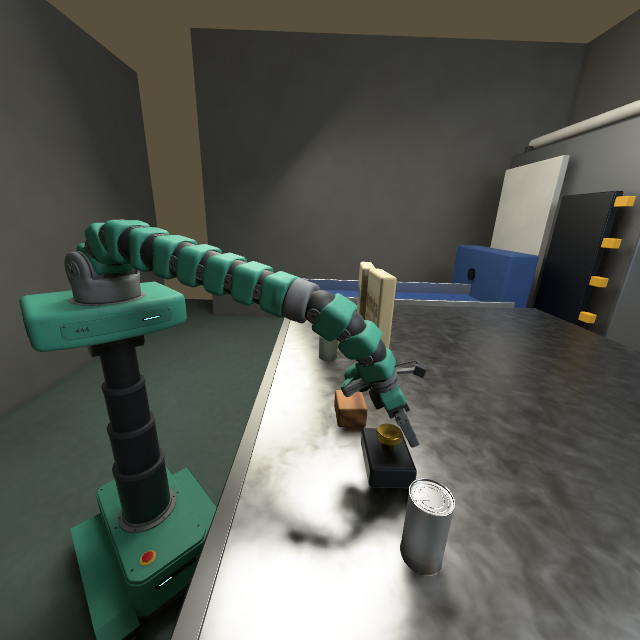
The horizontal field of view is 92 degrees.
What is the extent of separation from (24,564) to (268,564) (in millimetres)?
1394

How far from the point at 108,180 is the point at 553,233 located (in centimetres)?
403.4

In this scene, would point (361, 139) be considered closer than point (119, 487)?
No

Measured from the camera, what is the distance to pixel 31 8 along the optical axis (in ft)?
7.072

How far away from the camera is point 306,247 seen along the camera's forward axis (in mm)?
3946

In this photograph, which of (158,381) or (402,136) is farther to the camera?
(402,136)

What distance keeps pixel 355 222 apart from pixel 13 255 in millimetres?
3194

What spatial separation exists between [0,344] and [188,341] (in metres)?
1.492

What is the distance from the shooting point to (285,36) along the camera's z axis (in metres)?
3.253

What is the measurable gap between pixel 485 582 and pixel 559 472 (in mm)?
372

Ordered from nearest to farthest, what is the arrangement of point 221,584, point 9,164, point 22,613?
point 221,584 → point 22,613 → point 9,164

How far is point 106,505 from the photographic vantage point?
3.885ft

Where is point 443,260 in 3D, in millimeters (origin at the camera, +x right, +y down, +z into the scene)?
(1621, -781, 4000)

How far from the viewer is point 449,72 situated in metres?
3.356

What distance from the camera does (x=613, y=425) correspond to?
88.2 centimetres

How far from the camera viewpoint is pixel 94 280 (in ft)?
2.627

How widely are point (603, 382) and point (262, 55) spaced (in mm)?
4141

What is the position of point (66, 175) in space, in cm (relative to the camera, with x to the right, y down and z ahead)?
(-207.3, -118.2, 249.3)

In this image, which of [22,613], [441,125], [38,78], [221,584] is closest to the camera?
[221,584]

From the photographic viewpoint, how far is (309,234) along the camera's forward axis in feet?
12.777

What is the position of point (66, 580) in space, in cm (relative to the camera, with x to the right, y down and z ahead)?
(-95.4, 98.0, 114.7)

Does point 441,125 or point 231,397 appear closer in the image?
point 231,397

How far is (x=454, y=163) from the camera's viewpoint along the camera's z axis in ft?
11.940
